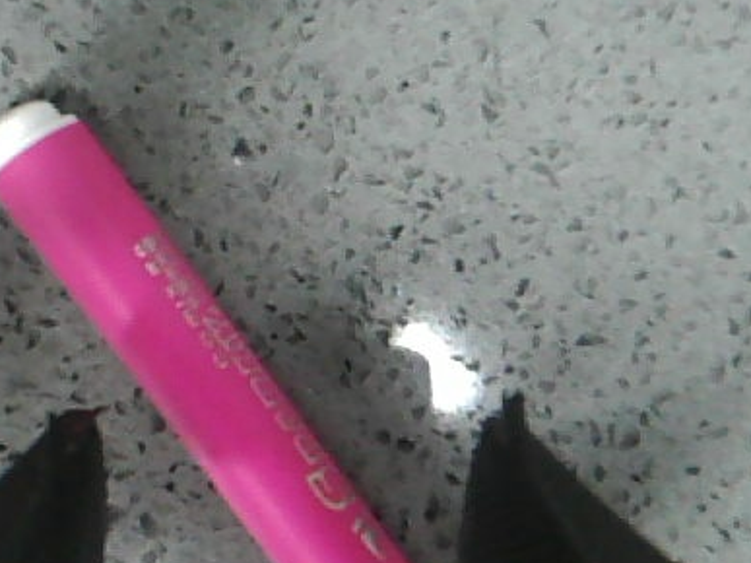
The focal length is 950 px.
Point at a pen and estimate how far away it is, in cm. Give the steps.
Pixel: (63, 189)
Opposite edges: (194, 456), (281, 390)
Span in the image = sqrt((281 - 194)**2 + (456 - 390)**2) = 109 px
True span ~ 1.5 cm
Depth = focal length * true span / span in the image = 950 * 1.5 / 109 = 13.1 cm
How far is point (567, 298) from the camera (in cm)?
14.6
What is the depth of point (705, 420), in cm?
14.7
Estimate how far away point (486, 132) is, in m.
0.146
